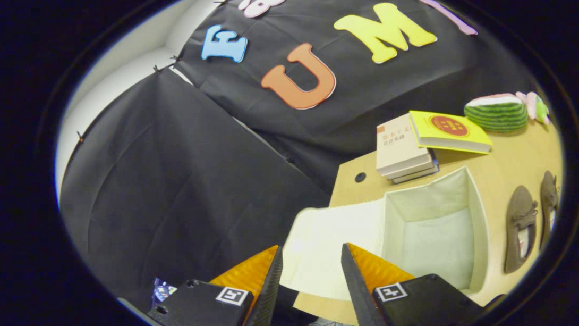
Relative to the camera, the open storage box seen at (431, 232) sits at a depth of 282 mm.
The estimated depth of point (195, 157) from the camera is 742 mm.
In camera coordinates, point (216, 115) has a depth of 861 mm.
